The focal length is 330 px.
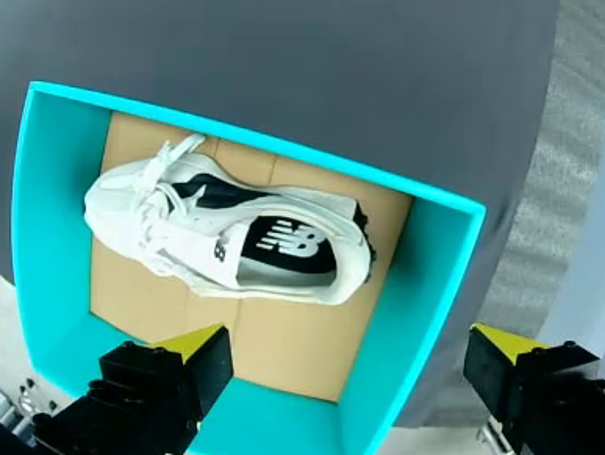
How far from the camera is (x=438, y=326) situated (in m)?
0.21

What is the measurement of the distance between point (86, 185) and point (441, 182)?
397 millimetres

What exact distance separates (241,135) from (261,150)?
137mm

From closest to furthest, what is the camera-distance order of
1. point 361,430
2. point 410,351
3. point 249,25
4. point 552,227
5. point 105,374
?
point 105,374 → point 410,351 → point 361,430 → point 249,25 → point 552,227

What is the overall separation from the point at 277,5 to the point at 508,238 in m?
0.37

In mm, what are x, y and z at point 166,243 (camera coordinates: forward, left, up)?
(249, 109, -14)

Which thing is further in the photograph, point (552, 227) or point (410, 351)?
point (552, 227)

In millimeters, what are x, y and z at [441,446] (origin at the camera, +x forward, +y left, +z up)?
(1370, -684, -1193)

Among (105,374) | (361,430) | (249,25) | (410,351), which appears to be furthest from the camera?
(249,25)

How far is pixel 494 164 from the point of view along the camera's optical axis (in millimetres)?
314

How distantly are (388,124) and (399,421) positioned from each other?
0.39 meters

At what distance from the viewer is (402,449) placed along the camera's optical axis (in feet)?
4.54

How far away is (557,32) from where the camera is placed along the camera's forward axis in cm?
26.9

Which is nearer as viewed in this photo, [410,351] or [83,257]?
[410,351]

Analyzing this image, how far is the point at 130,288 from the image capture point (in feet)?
1.21

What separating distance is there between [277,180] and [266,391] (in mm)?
257

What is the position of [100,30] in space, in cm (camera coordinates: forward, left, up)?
(30.6, 26.8, 23.7)

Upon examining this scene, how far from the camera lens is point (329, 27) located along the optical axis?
0.968 ft

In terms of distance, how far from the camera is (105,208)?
0.903 ft

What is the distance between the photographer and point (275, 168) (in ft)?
1.07

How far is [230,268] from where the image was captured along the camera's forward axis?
227 millimetres

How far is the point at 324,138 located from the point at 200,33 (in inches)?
7.18

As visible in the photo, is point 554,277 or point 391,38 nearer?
point 391,38
